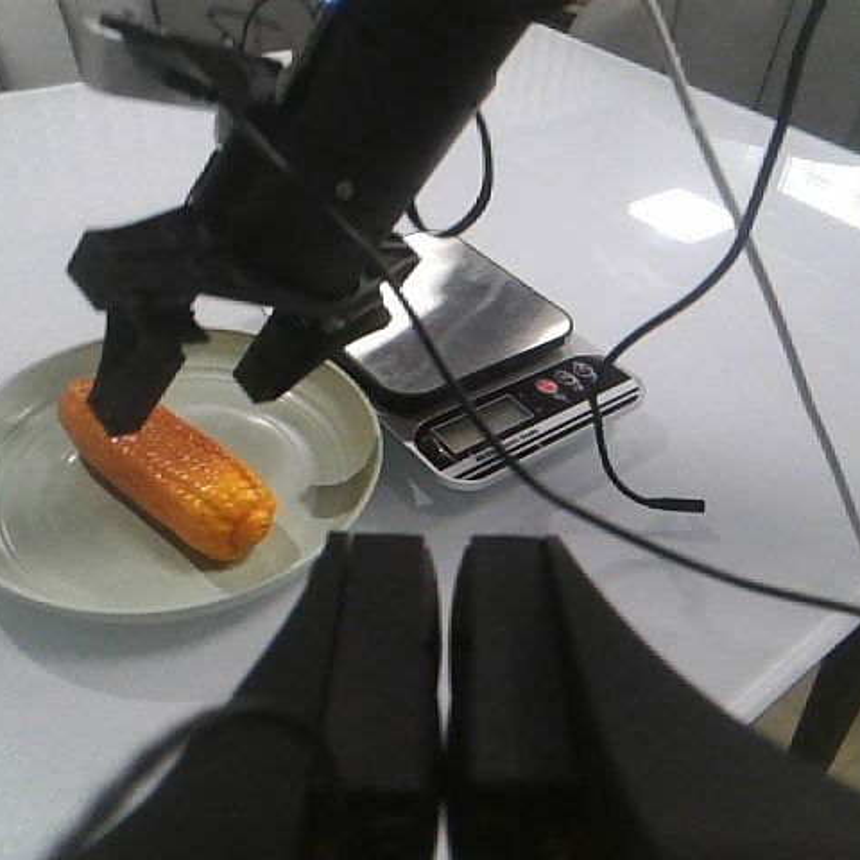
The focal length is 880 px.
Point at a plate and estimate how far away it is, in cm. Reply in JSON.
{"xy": [31, 518], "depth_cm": 40.3}
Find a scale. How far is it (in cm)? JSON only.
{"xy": [529, 375], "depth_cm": 49.3}
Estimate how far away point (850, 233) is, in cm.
72.8
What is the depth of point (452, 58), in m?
0.276
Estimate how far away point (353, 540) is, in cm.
10.6
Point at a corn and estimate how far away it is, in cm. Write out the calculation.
Location: (171, 470)
Edge pixels: (134, 502), (192, 427)
Size in pixels = √((192 − 134)² + (502 − 427)²) = 95 px
Physical size ≈ 4.2 cm
Depth = focal length × physical size / size in pixels = 880 × 4.2 / 95 = 38.9 cm
